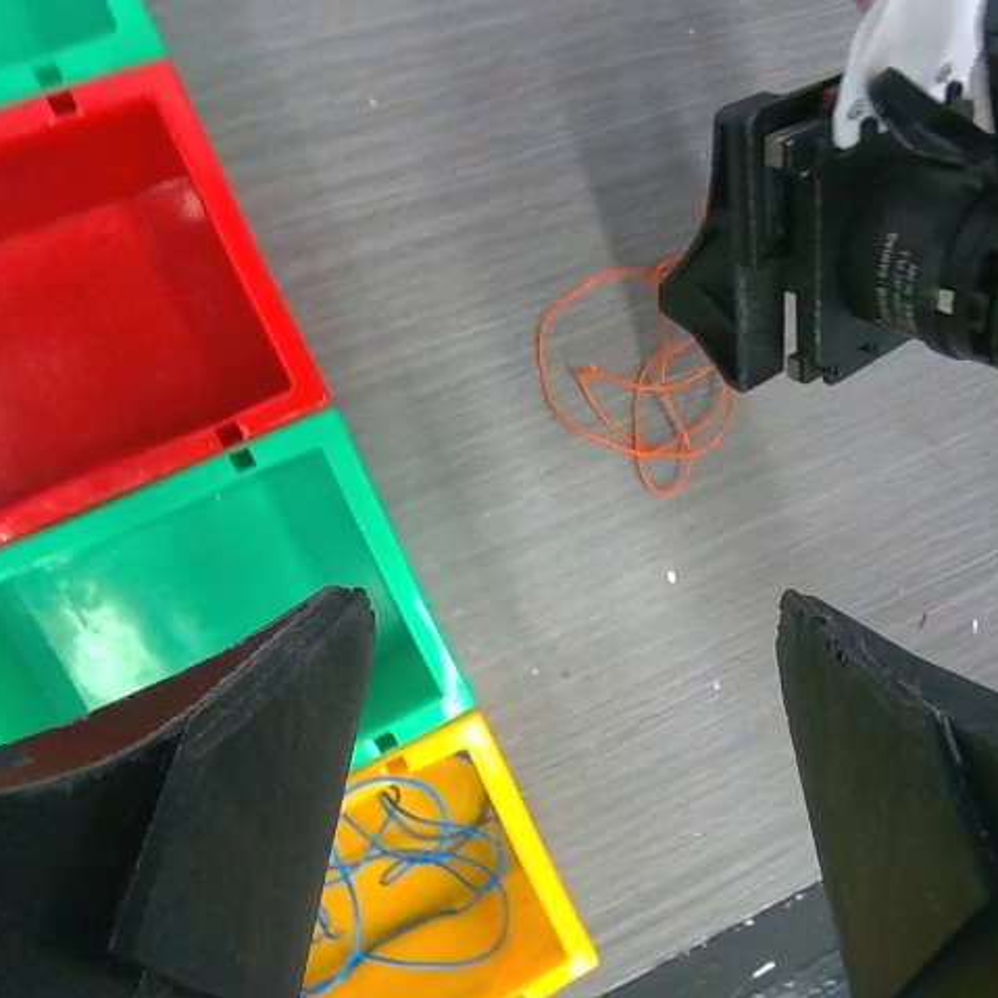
For the green bin at [115, 599] to end up horizontally centred in the image, which way sideways does it need to move?
A) right B) left
Answer:
A
Is the end effector positioned to the right of the yellow bin at [532, 932]?
A) Yes B) No
Answer:
A
Which vertical direction in the frame gets the green bin at [115, 599] over to the yellow bin at [532, 932]?
A) down B) up
Answer:
A
would the gripper's fingertips end up beyond the green bin at [115, 599] after going 20 centimeters forward?
A) No B) Yes
Answer:
B
